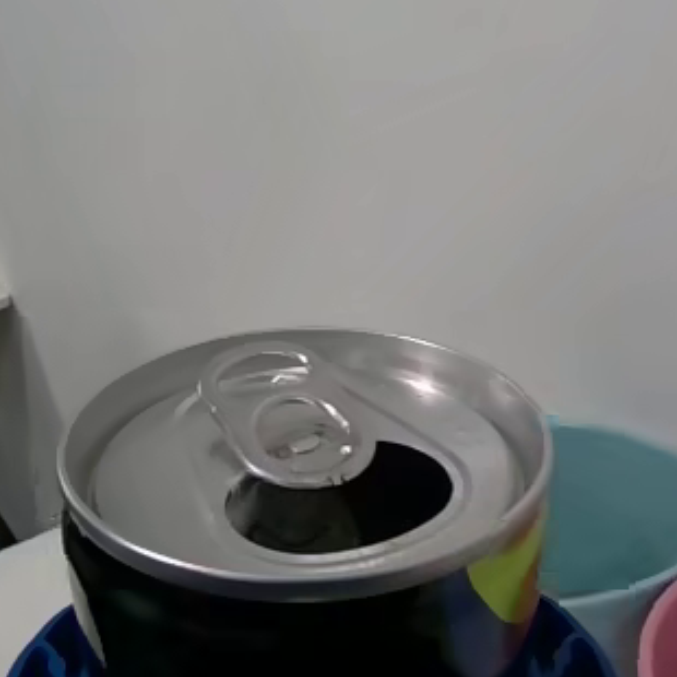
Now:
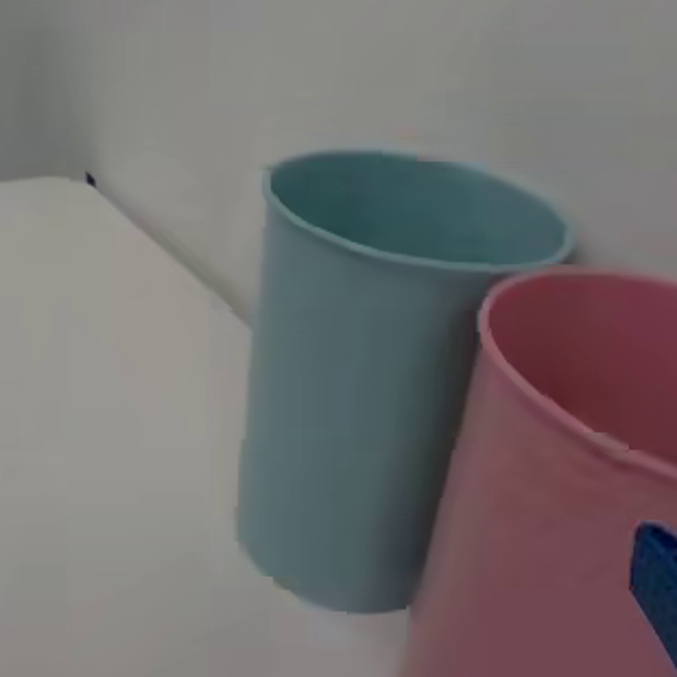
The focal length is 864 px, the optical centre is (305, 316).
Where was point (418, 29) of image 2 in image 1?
[471, 288]
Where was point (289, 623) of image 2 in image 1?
out of view
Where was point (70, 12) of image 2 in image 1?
[142, 319]
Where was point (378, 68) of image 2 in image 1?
[444, 332]
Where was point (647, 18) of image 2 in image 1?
out of view
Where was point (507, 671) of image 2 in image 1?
out of view
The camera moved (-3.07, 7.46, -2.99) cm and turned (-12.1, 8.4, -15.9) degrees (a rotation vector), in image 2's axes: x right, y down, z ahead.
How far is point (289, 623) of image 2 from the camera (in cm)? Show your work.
Same point in image 1: out of view, so can't triangulate
Depth ~ 47.4 cm
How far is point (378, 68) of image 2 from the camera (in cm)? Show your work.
Same point in image 1: (444, 332)
Lens distortion: small
Without the rotation = (444, 332) rotated by (12.1, -8.4, 15.9) degrees = (334, 171)
Disparity in y = 171 - 68 = 103 px
Pixels from centre = 171 - 316 = -145 px
Depth = (focal length * move down - pixels from centre * move ahead) / disparity = (864 * 7.46 - (-145) * (-2.99)) / 103 = (6445.44 - 433.55) / 103 = 6011.89 / 103 = 58.4 cm
